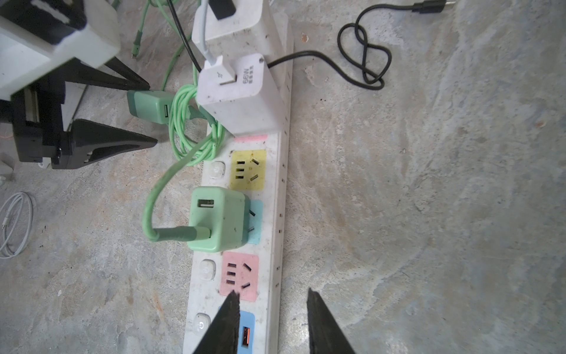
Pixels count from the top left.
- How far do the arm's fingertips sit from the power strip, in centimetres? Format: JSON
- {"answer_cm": 9.5}
